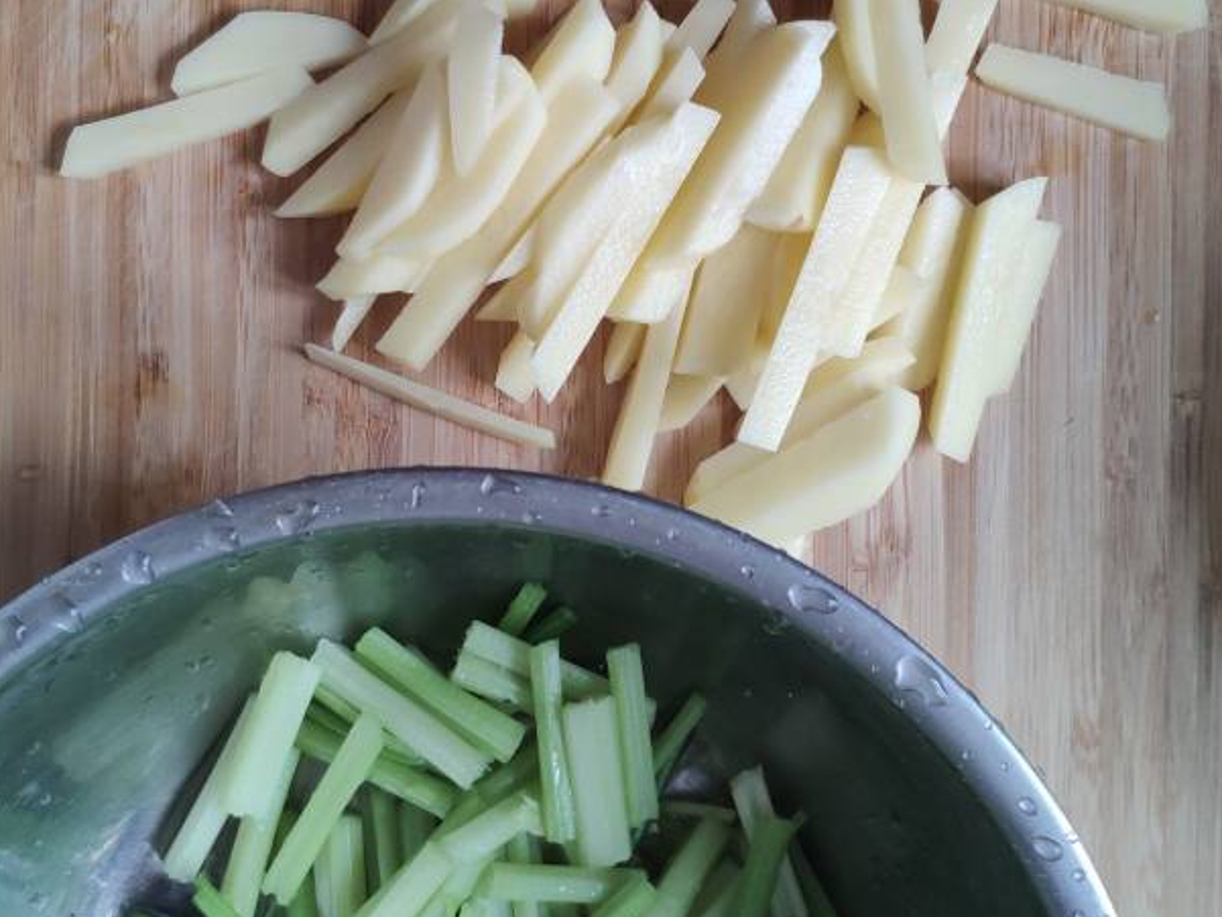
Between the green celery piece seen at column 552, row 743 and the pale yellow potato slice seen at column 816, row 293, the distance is four inches.
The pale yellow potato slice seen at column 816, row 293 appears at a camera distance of nineteen inches.
